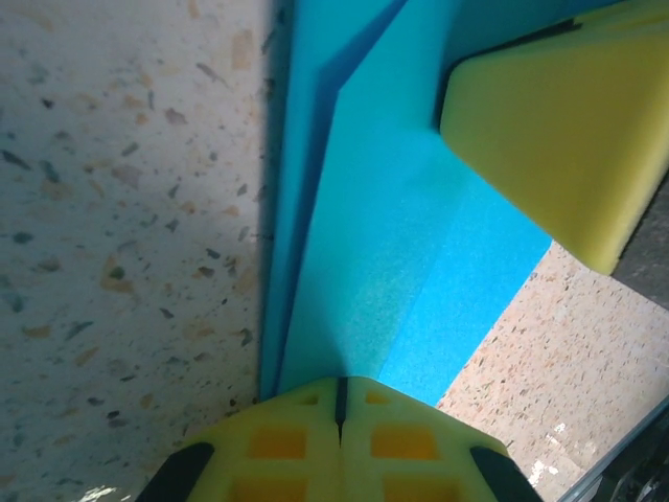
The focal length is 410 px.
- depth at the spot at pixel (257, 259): 70mm
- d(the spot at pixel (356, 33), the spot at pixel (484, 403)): 127mm
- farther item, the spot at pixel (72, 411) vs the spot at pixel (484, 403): the spot at pixel (484, 403)
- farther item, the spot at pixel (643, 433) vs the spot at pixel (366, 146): the spot at pixel (643, 433)
